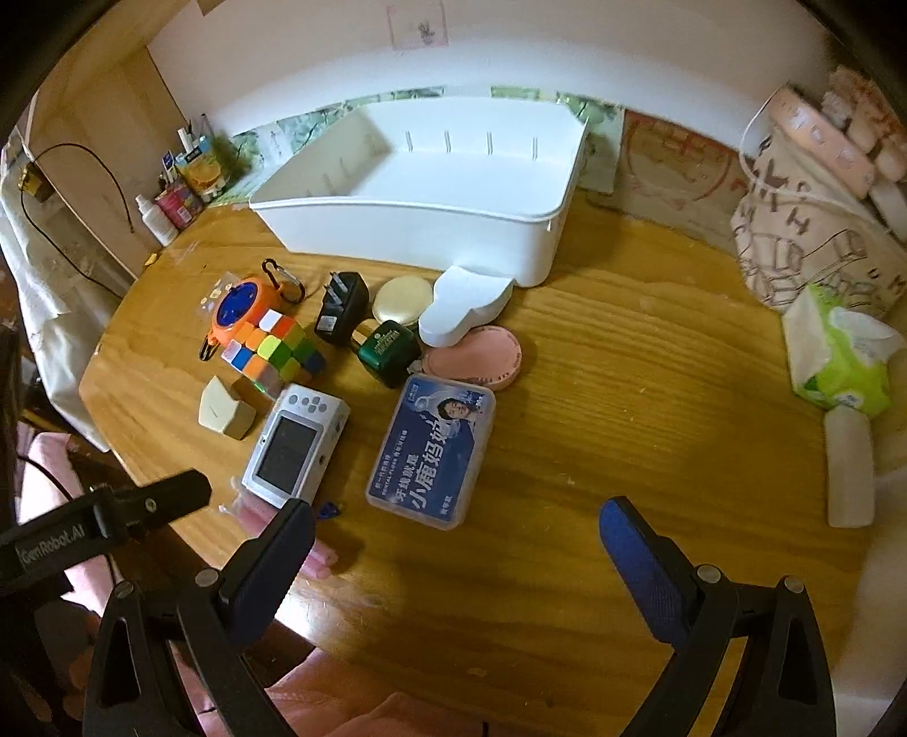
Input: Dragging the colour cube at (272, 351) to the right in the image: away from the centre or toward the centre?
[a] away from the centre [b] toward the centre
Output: b
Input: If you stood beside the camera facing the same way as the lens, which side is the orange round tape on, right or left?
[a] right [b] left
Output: b
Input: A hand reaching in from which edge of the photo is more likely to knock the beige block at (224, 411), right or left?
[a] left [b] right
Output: a
